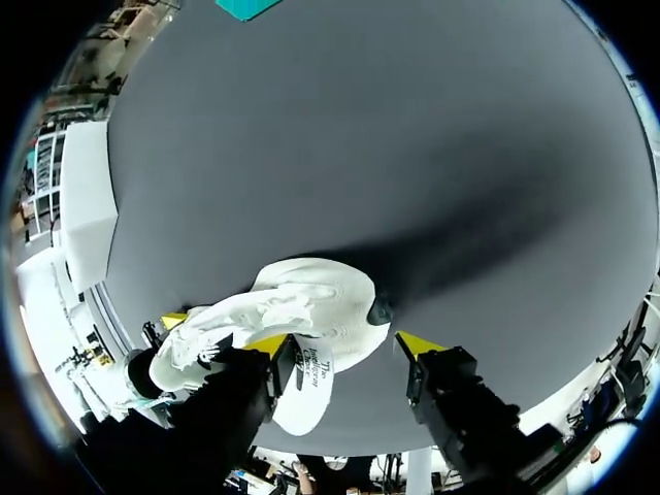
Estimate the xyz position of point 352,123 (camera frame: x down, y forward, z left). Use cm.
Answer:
(-10.0, 14.4, -0.6)

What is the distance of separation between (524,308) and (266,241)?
26.4cm

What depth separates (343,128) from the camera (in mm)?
147

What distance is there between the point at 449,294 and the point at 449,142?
125mm

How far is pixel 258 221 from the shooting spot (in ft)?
0.606

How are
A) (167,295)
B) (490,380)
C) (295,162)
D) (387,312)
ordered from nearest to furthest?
(387,312), (295,162), (490,380), (167,295)

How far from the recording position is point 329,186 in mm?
163

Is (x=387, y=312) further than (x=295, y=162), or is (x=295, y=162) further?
(x=295, y=162)

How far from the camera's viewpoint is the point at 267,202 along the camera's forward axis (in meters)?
0.177

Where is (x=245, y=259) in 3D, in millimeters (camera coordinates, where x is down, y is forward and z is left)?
(5, 200, 98)

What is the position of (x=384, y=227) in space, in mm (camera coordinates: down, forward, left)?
(-20, 165, -31)

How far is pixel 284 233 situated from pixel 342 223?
5.3cm

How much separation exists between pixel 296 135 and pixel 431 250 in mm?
143

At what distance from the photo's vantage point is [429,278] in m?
0.170

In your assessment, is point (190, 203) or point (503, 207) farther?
point (190, 203)

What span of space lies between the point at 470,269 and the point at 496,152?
0.332ft

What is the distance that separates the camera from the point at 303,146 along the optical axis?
157 millimetres

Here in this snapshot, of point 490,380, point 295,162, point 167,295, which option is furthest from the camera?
point 167,295

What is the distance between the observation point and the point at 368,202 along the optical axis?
16.2 cm

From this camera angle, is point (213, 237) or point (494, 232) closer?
point (494, 232)

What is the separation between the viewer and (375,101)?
135 mm

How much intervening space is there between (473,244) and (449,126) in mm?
96

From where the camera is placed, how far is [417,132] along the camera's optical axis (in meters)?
0.137
